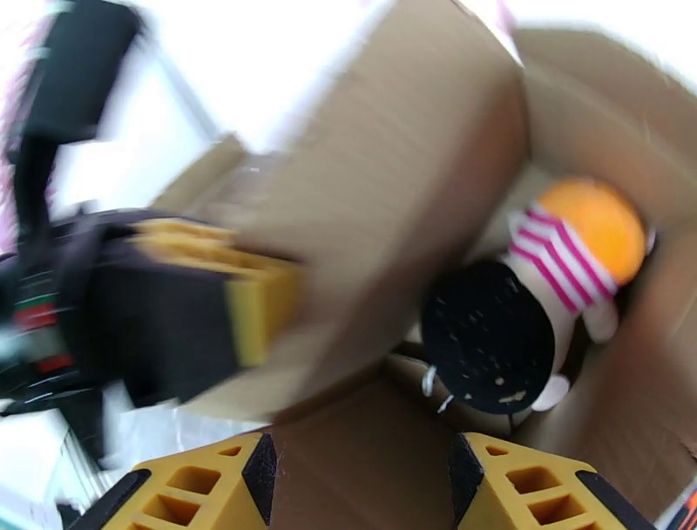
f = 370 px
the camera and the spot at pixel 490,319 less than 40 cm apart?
yes

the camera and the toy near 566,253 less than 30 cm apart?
yes

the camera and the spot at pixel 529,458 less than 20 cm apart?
yes

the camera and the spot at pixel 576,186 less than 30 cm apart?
yes

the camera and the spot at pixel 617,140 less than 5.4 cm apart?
no

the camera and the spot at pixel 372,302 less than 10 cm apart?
no

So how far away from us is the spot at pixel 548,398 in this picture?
20.3 cm

